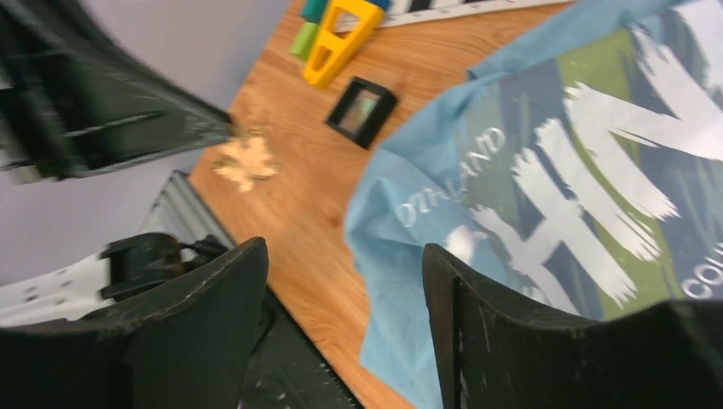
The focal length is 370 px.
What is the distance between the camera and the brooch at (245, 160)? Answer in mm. ~210 mm
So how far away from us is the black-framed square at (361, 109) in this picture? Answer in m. ~0.428 m
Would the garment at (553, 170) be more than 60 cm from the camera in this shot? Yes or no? no
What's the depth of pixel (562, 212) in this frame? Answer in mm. ~258 mm
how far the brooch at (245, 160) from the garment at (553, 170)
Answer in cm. ~21.1 cm
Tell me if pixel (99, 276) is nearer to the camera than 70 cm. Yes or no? yes
